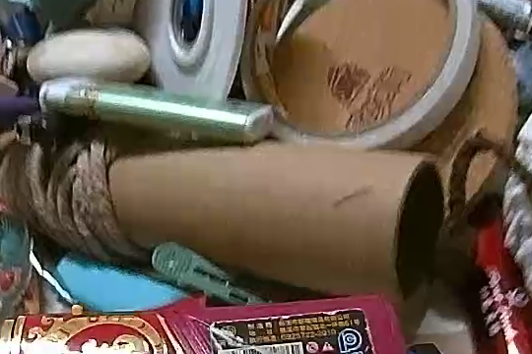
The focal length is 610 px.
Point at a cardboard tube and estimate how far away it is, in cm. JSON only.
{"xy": [325, 219], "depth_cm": 15.2}
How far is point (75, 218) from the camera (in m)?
0.211
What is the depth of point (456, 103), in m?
0.174
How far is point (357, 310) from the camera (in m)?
0.108
